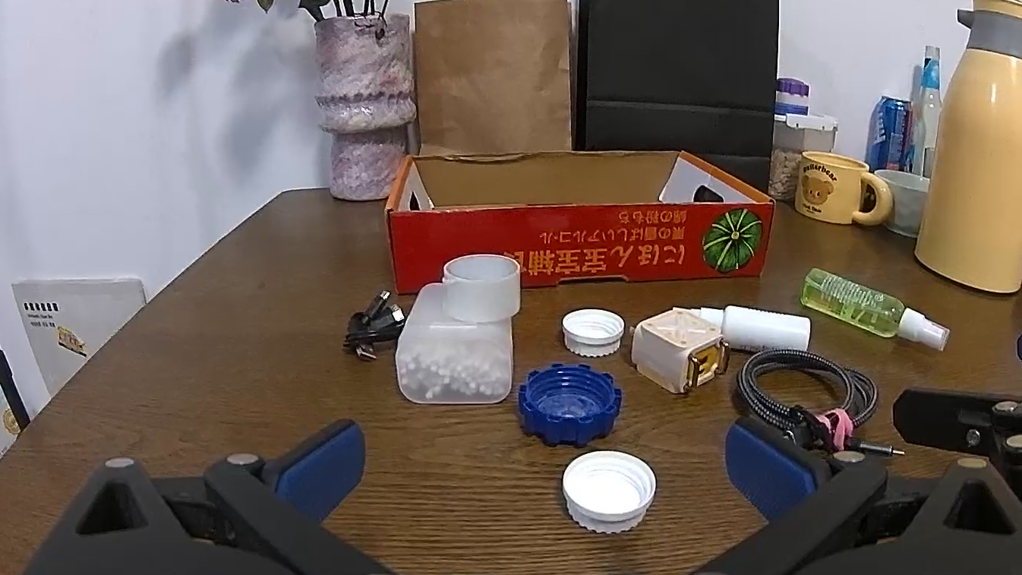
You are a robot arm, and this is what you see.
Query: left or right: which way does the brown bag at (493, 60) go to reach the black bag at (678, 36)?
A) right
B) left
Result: A
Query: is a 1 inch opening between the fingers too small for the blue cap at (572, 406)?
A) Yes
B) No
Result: A
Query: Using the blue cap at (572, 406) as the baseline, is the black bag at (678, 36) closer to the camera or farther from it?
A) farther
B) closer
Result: A
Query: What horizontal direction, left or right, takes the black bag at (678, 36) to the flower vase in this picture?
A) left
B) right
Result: A
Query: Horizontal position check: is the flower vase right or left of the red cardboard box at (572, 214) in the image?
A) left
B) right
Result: A
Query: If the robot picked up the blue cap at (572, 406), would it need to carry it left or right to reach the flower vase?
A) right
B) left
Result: B
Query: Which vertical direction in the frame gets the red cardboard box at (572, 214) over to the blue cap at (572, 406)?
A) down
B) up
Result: A
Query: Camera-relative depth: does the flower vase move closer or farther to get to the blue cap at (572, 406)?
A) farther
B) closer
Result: B
